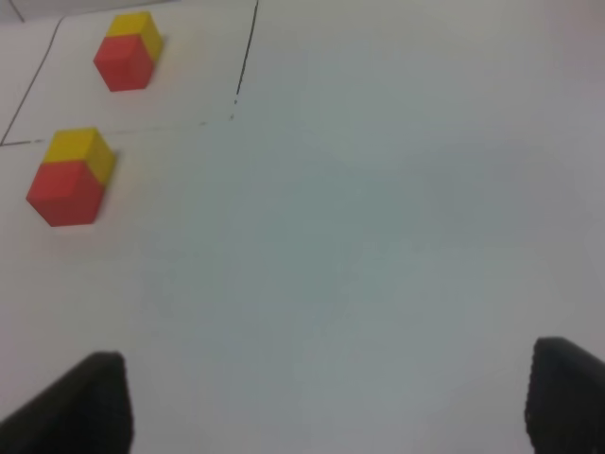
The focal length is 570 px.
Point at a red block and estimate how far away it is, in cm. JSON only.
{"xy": [66, 193], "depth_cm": 47.0}
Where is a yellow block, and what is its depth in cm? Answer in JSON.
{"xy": [82, 144], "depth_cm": 49.6}
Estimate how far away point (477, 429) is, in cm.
33.5
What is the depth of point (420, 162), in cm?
47.3
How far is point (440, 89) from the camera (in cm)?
52.3
